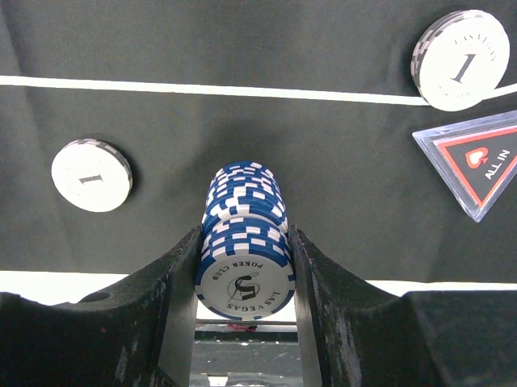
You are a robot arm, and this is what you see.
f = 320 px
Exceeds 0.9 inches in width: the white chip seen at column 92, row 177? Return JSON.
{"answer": true}
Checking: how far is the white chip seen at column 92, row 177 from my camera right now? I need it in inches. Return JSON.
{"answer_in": 6.5}
